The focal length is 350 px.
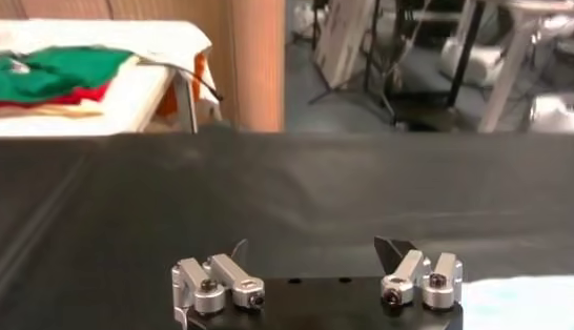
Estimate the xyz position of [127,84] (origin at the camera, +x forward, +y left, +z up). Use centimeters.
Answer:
(58.1, 26.5, 13.4)

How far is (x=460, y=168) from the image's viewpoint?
0.403 metres

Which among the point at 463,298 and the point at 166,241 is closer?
the point at 463,298

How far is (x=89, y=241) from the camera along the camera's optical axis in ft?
1.012

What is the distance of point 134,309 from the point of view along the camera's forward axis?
258mm

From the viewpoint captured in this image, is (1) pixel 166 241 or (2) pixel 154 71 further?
(2) pixel 154 71

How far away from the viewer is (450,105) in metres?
2.294

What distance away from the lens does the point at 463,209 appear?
349 millimetres

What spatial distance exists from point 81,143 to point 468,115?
7.546 feet

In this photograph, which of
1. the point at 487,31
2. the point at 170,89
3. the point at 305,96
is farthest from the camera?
the point at 487,31

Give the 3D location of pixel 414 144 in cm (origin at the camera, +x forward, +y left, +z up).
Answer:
(44.4, -16.7, 2.7)

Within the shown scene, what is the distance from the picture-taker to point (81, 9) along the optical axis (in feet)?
4.668

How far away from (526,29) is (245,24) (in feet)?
3.933

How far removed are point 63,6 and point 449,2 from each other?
3.288 m

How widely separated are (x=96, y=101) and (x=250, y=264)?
360mm

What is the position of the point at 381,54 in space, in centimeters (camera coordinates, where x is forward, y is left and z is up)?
(218.6, -60.5, 71.0)

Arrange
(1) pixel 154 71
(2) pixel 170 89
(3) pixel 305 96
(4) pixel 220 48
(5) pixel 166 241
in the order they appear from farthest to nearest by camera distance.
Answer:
1. (3) pixel 305 96
2. (4) pixel 220 48
3. (2) pixel 170 89
4. (1) pixel 154 71
5. (5) pixel 166 241

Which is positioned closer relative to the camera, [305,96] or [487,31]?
[305,96]

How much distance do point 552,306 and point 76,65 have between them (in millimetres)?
665

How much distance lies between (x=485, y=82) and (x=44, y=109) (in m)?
2.838

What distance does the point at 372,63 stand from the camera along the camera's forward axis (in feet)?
7.273

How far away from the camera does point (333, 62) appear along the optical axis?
2.518 m

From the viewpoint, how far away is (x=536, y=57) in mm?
2992
